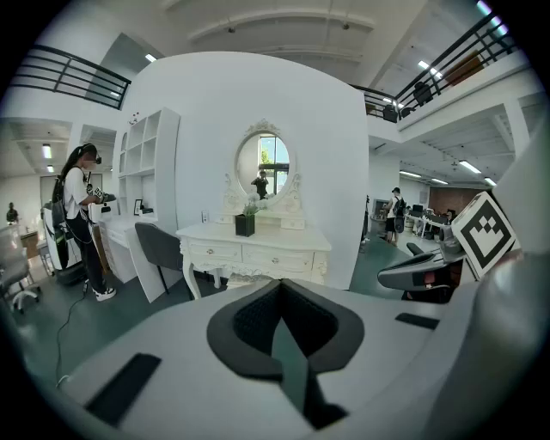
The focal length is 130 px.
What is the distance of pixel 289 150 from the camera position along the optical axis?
3.092 ft

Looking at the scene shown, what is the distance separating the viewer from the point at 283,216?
3.031 feet

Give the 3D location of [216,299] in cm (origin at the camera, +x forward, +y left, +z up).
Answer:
(7.2, 3.9, -5.3)

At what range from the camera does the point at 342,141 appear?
0.895 metres

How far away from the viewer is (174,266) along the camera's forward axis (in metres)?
0.842

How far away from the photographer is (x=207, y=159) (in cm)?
105.7

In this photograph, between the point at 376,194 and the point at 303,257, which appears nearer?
the point at 303,257

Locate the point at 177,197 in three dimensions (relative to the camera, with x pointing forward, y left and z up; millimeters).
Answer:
(1196, 1064, 226)

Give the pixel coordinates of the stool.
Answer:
(244,278)

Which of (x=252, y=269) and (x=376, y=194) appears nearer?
(x=252, y=269)

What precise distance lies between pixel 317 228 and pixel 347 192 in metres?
0.388

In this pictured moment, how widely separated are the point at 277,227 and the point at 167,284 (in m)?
1.357

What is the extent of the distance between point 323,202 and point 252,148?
74.2 centimetres

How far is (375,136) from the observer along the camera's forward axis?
2.076 m

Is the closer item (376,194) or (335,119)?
(335,119)

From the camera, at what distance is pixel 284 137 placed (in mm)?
923

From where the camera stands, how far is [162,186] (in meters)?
1.027

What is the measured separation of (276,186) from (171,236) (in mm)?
876
